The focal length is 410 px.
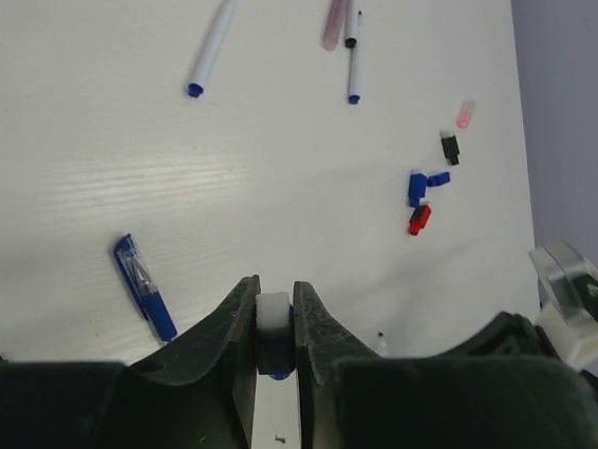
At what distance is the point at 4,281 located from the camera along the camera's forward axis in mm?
193

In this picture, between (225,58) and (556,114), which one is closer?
(225,58)

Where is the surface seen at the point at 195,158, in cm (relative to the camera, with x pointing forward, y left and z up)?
(26.5, 6.6, 4.2)

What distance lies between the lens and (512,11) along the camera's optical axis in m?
0.68

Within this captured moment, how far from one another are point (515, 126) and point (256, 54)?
0.47 metres

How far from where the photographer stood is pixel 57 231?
0.21m

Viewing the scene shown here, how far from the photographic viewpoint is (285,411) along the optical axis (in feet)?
0.99

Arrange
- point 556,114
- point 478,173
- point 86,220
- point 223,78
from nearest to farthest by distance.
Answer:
point 86,220
point 223,78
point 478,173
point 556,114

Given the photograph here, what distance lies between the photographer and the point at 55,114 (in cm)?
21.3

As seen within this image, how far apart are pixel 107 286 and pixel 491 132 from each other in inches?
20.38

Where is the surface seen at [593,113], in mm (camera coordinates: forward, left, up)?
(622, -438, 165)

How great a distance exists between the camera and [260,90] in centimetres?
30.3

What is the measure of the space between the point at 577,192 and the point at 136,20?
0.67 metres

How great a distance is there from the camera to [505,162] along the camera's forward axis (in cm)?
58.3

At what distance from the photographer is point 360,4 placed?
38.6cm

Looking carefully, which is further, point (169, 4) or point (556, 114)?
point (556, 114)

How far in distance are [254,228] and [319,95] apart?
0.425 ft

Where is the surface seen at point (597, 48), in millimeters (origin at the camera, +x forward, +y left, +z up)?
(609, -432, 255)

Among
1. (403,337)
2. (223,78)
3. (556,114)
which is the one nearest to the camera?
(223,78)

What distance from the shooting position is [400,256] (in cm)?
40.7

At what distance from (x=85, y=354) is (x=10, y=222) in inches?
3.02

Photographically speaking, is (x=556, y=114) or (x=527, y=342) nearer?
(x=527, y=342)

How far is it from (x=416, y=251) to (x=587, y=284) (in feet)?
0.65
